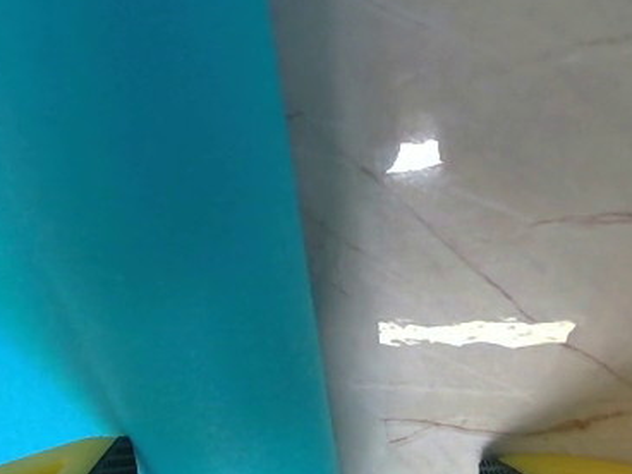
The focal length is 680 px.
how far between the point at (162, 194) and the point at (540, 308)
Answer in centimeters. About 4 centimetres.
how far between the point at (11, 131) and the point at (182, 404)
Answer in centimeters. About 4 centimetres.
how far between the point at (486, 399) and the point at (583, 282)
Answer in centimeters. About 2 centimetres.
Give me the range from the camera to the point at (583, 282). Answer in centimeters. About 7 centimetres.
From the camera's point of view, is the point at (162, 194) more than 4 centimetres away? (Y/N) Y.
